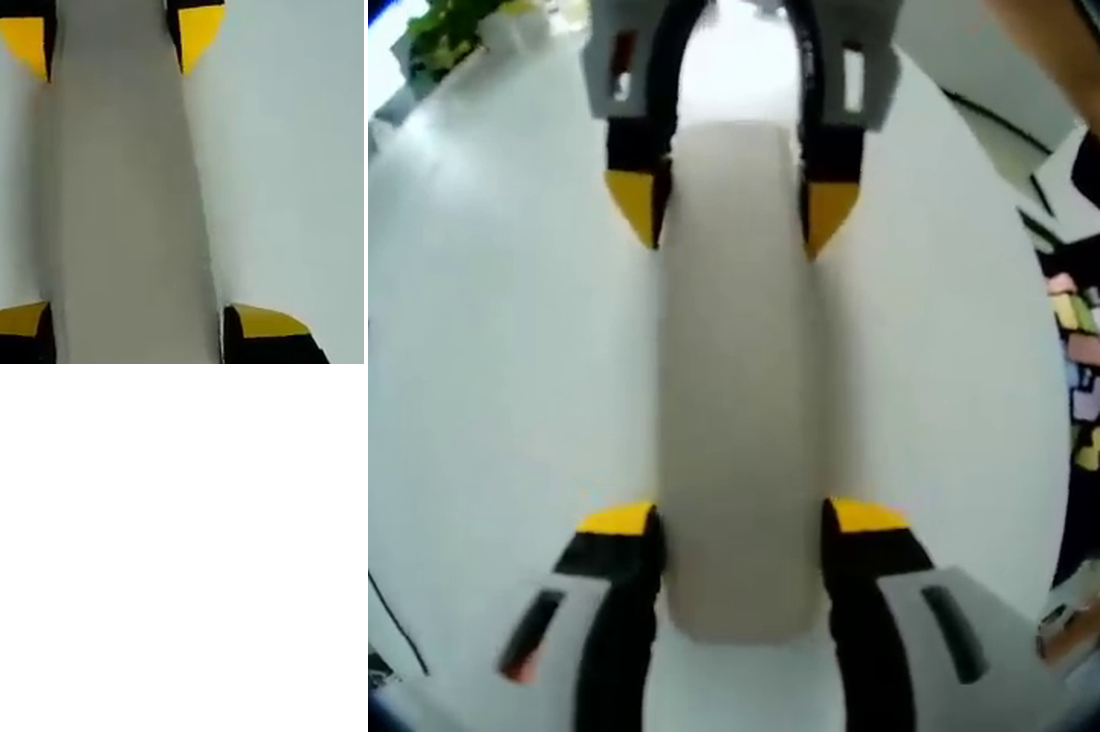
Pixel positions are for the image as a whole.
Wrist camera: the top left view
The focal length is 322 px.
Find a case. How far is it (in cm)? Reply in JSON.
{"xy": [115, 226], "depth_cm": 10.1}
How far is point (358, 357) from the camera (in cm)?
10.8
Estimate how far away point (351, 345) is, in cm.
11.1
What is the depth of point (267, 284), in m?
0.12
